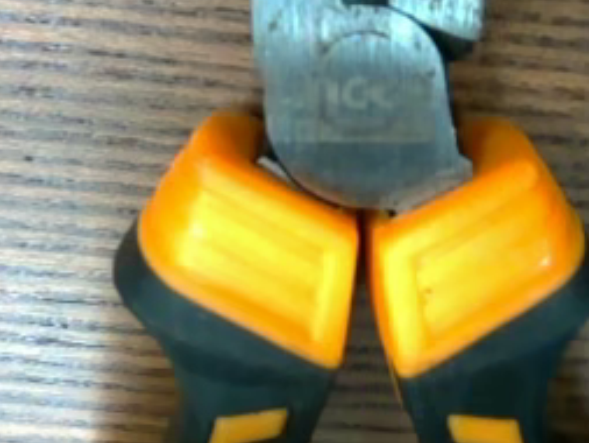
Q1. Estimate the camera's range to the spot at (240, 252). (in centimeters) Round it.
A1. 6 centimeters

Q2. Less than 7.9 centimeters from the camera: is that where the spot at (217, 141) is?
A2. Yes

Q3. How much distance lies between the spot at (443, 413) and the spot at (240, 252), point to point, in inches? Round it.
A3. 1 inch

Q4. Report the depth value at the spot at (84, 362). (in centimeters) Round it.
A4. 9 centimeters

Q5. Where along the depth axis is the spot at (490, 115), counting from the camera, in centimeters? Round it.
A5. 7 centimeters

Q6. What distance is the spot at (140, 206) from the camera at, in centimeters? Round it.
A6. 8 centimeters

